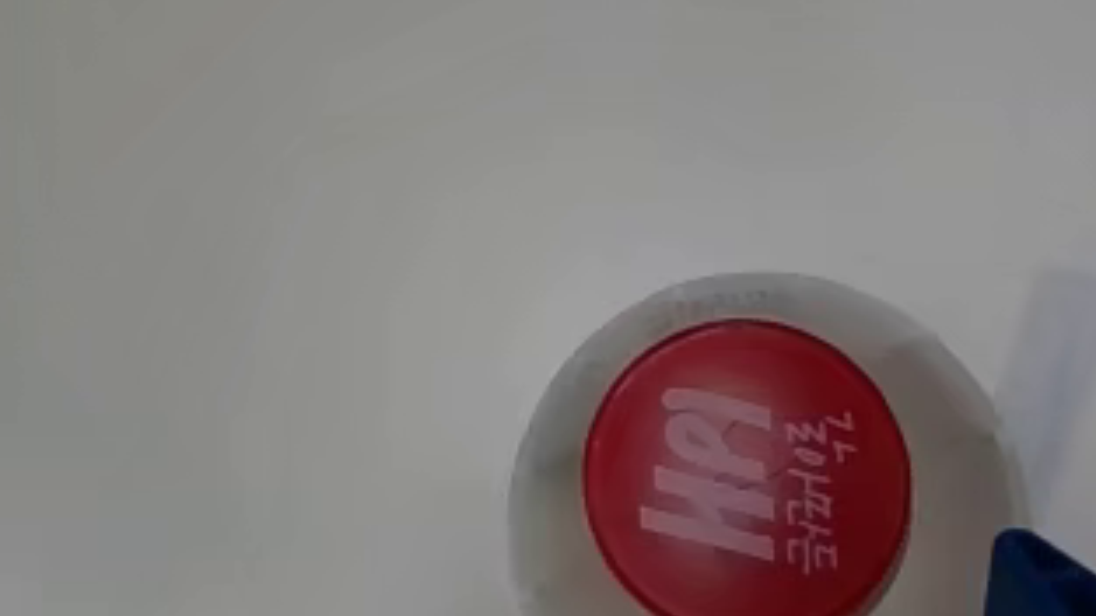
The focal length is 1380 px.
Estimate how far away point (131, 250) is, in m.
0.379
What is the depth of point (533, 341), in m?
0.347
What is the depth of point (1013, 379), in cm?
32.0
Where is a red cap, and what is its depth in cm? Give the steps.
Position in the image: (772, 488)
Opposite edges: (586, 484), (908, 484)
Span in pixels = 908 − 586 = 322 px
Real span ≈ 2.9 cm
Distance = focal length × real span / span in pixels = 1380 × 2.9 / 322 = 12.4 cm
